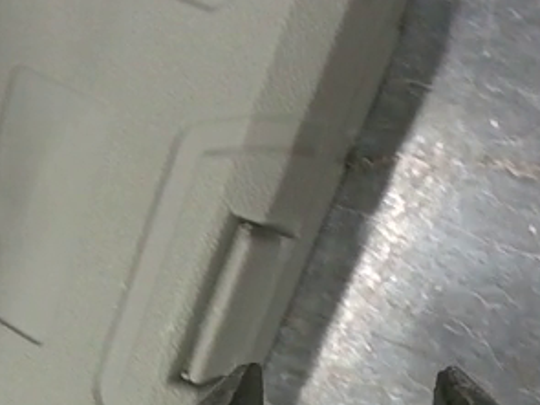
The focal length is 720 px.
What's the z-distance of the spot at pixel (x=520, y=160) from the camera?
about 0.182 m
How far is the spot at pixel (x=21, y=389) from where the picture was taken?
about 0.194 m
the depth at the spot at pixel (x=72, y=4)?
about 0.184 m
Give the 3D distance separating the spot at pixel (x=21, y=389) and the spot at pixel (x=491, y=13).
about 0.157 m
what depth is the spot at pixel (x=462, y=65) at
about 0.190 m
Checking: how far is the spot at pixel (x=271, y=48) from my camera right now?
about 0.161 m
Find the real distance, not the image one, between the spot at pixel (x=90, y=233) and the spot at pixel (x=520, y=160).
about 0.110 m
